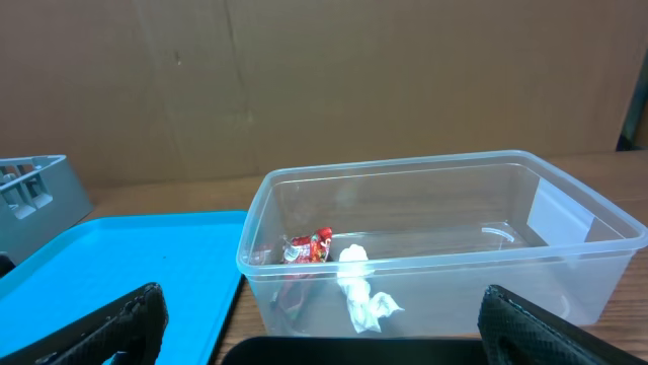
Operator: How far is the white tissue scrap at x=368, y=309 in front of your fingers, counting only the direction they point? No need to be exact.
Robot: 14 cm.
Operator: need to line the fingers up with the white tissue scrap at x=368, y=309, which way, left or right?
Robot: Right.
